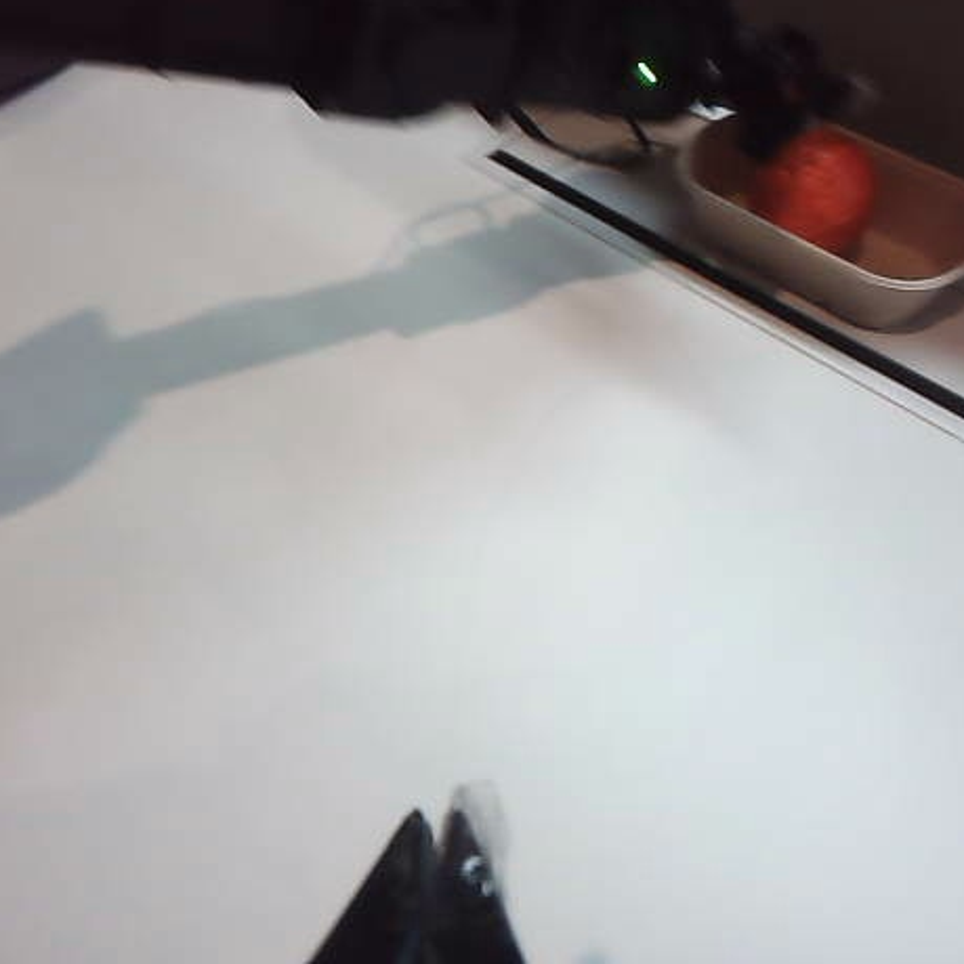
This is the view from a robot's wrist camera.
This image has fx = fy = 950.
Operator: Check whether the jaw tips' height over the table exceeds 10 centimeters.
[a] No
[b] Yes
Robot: [b]
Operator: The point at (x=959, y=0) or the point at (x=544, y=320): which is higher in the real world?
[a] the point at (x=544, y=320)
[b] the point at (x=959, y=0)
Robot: [b]
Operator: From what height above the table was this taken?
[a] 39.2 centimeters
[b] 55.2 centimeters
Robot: [a]
